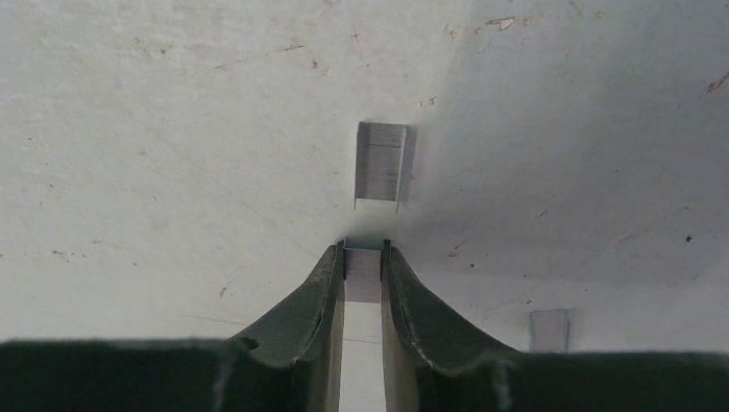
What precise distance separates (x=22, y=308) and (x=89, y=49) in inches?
5.25

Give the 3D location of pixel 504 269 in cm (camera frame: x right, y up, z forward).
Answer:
(4.7, -2.1, 15.2)

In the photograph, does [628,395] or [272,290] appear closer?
[628,395]

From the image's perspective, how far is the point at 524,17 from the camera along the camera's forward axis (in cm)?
10.0

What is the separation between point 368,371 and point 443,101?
132 millimetres

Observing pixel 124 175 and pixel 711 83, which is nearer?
pixel 711 83

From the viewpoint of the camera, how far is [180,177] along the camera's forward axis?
0.448 ft

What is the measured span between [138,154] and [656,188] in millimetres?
150

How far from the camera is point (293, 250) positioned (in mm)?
153

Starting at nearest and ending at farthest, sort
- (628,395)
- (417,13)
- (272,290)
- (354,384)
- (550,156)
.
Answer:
(628,395), (417,13), (550,156), (272,290), (354,384)

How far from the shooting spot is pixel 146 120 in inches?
4.89

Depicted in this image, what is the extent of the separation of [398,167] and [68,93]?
0.092m

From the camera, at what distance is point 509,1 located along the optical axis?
9.8 cm

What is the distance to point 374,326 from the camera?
177mm

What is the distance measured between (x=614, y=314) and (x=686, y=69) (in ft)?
0.307

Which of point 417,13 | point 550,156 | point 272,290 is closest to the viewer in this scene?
point 417,13

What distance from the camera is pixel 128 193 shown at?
0.465 feet

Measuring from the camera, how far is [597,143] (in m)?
0.119

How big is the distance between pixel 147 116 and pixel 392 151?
0.224ft

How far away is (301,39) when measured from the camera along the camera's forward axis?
4.20 inches

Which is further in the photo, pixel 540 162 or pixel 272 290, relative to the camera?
pixel 272 290

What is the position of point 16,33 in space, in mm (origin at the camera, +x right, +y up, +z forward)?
(-87, 43, 111)

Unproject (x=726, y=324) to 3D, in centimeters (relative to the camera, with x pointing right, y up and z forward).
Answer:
(13.2, -4.3, 16.2)
